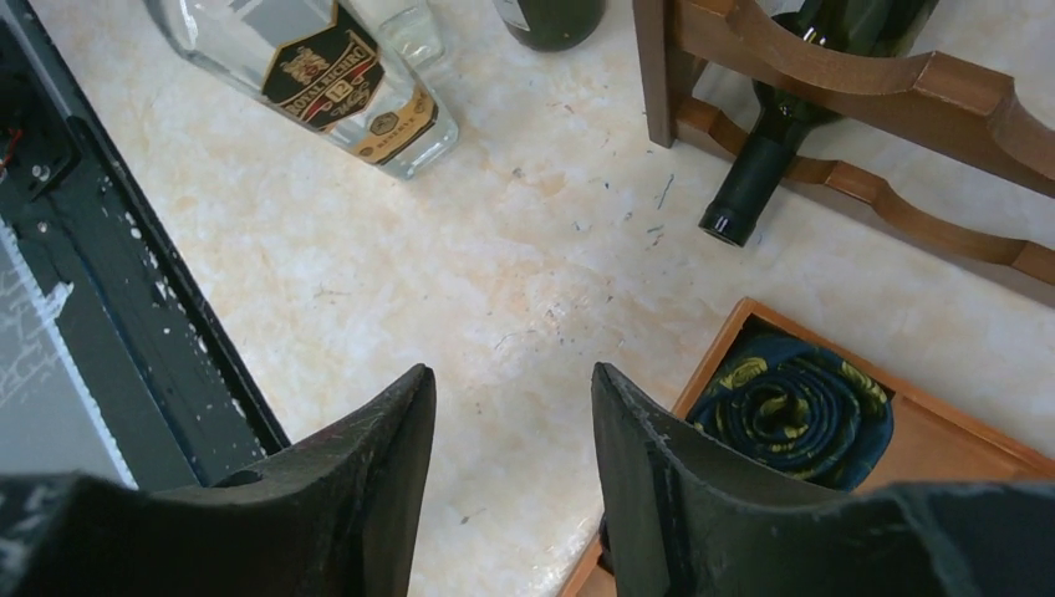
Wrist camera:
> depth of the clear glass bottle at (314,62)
0.255m
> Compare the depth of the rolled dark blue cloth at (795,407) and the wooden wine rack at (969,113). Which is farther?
the rolled dark blue cloth
